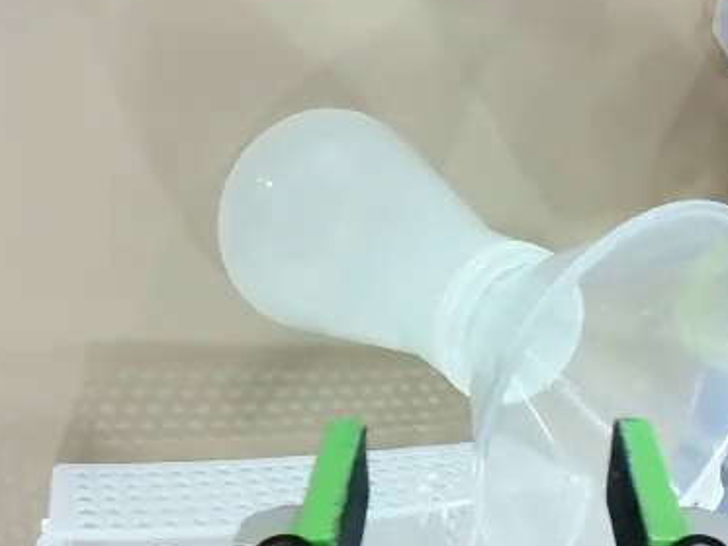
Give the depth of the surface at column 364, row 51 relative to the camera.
32.9 centimeters
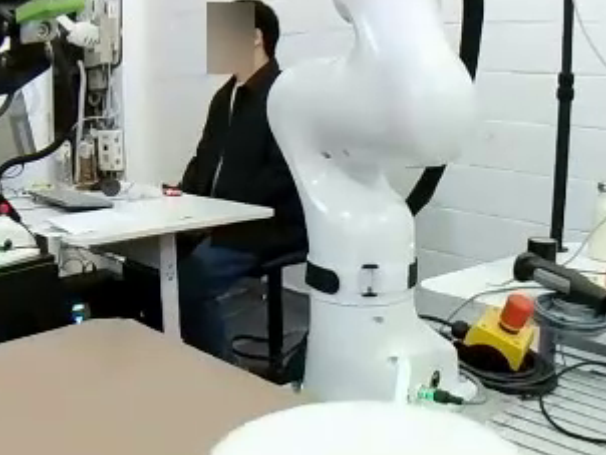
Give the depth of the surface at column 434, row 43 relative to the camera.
64.7 centimeters
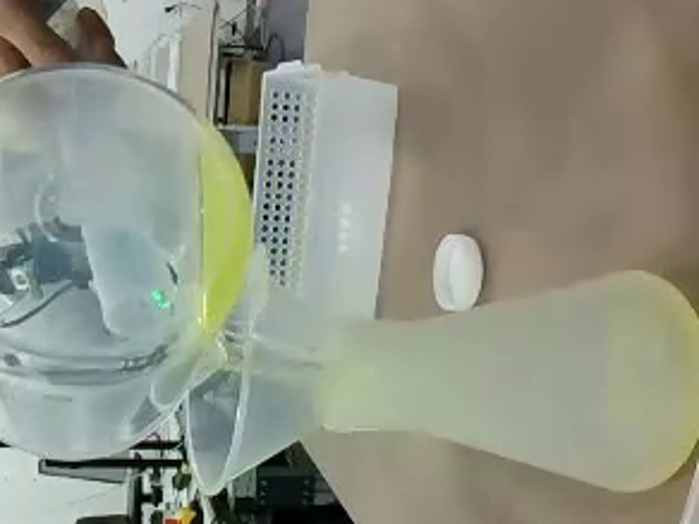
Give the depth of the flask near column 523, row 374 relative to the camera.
35.2 centimeters
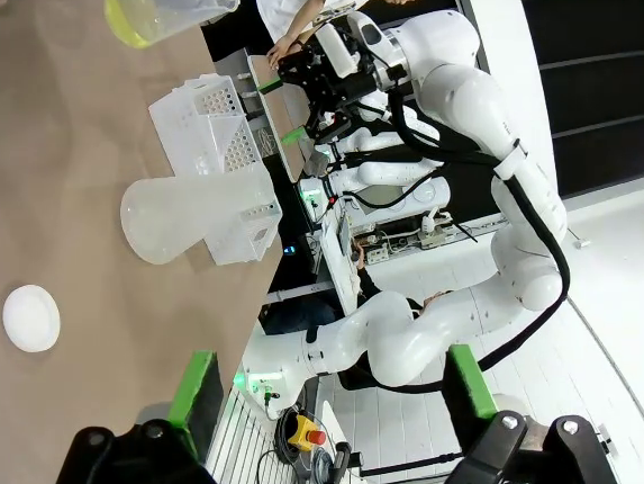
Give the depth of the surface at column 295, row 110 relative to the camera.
222.1 centimeters
